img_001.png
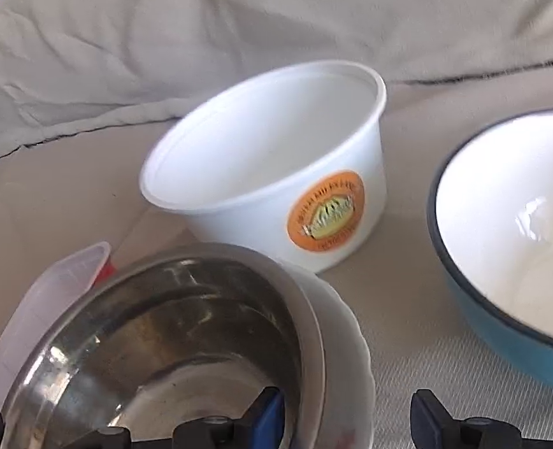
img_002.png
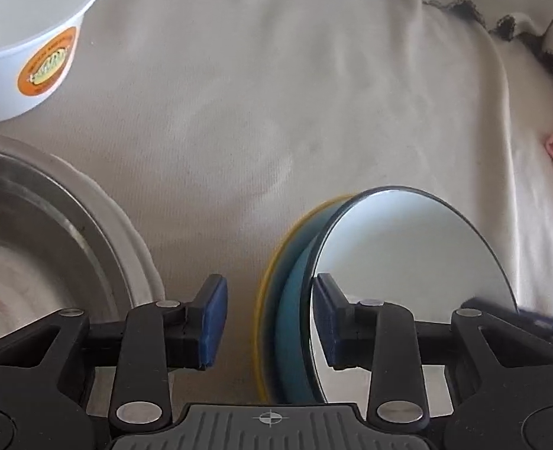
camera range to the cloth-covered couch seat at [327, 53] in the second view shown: 36.9 cm
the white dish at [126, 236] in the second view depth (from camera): 17.8 cm
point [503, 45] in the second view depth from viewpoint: 58.7 cm
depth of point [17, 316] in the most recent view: 18.0 cm
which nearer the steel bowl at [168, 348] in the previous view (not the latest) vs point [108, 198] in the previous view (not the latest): The steel bowl at [168, 348] in the previous view (not the latest)
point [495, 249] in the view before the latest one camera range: 19.5 cm
